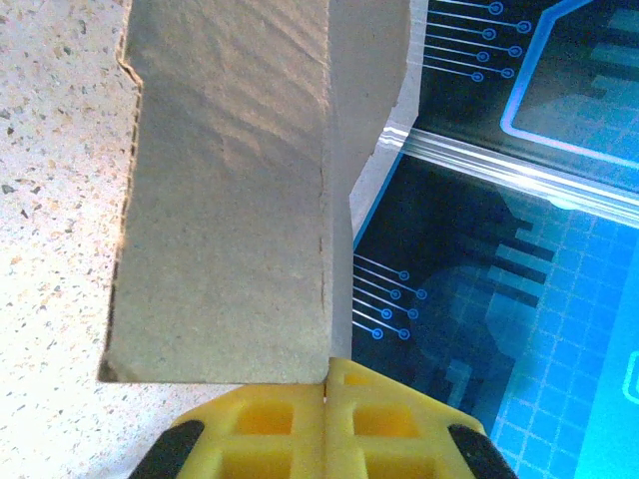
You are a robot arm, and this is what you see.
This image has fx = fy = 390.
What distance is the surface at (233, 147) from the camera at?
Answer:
~8.1 cm
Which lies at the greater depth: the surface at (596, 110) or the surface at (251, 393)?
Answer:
The surface at (596, 110)
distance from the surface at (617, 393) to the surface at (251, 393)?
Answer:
~68.0 cm
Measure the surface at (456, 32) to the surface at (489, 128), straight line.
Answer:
~18.5 cm
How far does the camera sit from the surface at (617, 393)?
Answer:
~55.3 cm
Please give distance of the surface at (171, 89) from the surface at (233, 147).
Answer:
~1.6 cm
